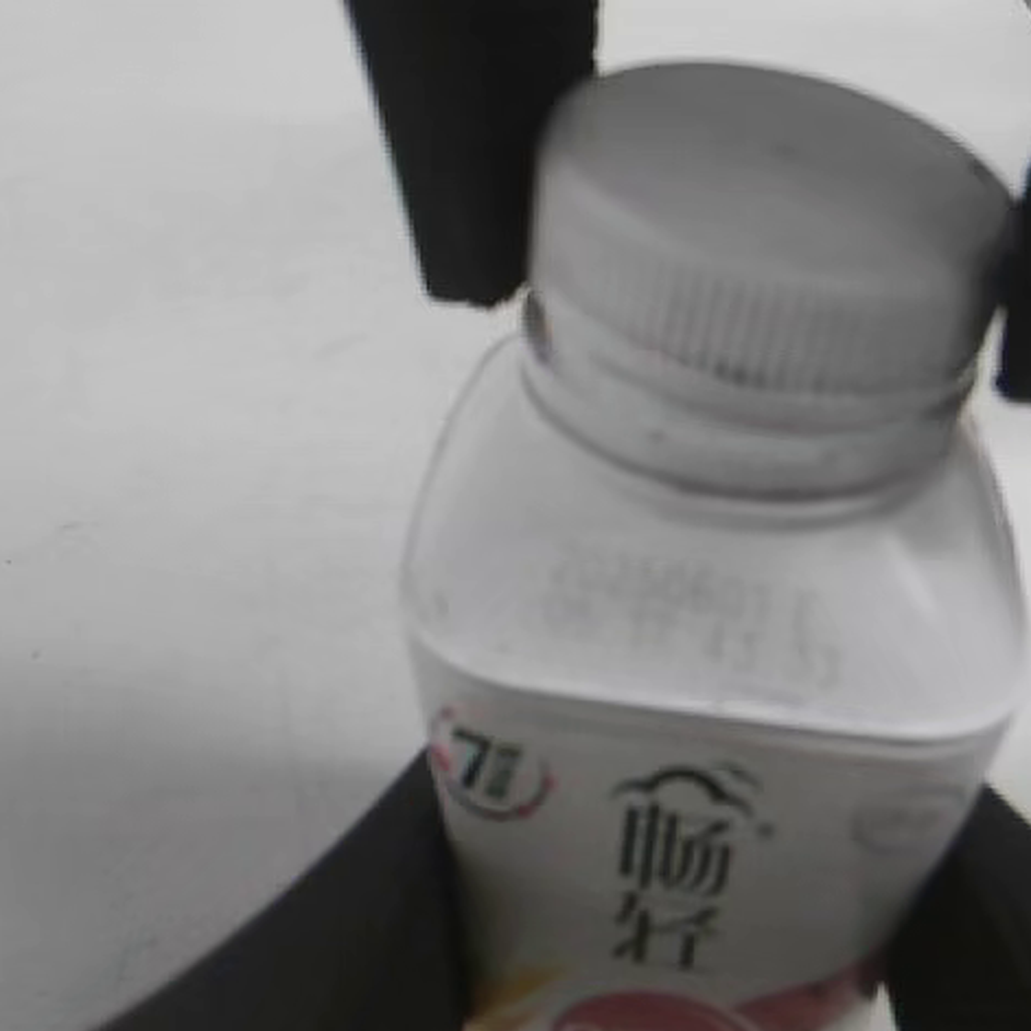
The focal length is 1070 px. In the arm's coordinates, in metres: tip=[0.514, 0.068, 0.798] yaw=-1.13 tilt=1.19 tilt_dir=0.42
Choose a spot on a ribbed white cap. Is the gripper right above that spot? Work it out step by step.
Ribbed white cap: pixel (771, 241)
Where the gripper would land: (683, 807)
Gap right in the image ≈ 0.000 m
Gap up in the image ≈ 0.003 m
Image right, in the arm's axes = (cos(yaw), sin(yaw)) = (cos(-1.13), sin(-1.13)) = (0.427, -0.904)
Image up, in the arm's axes = (-sin(yaw), cos(yaw)) = (0.904, 0.427)
Move = gap right × image right + gap up × image up = 0.000 × (0.427, -0.904) + 0.003 × (0.904, 0.427) = (0.003, 0.001) m
New position = tip + move = (0.514, 0.068) + (0.003, 0.001) = (0.517, 0.069) m
Distance to move = √(0.003² + 0.001²) = 0.003 m
Lined up (within 0.02 m)? 0.003 < 0.02, so yes
